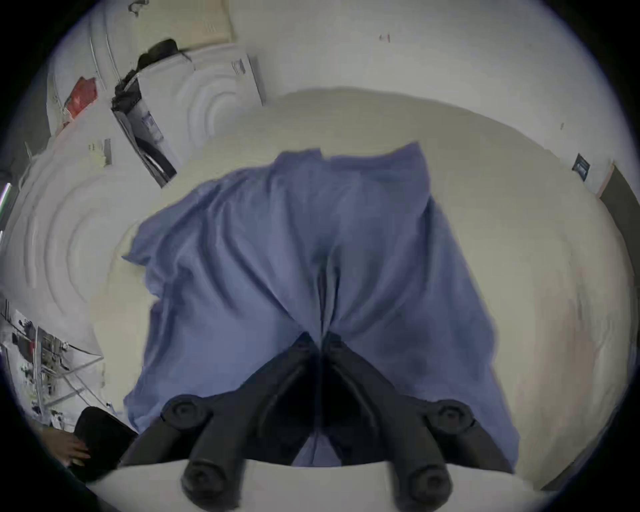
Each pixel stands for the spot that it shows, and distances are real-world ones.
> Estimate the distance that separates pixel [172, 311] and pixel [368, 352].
Approximately 0.207 m
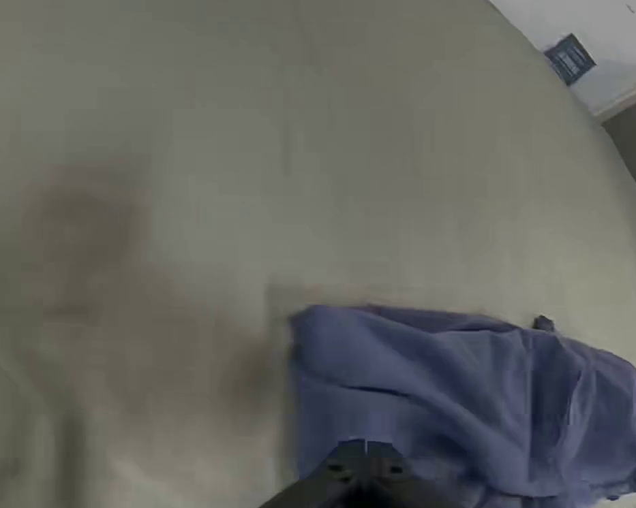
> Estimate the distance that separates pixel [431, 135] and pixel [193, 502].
Approximately 0.312 m
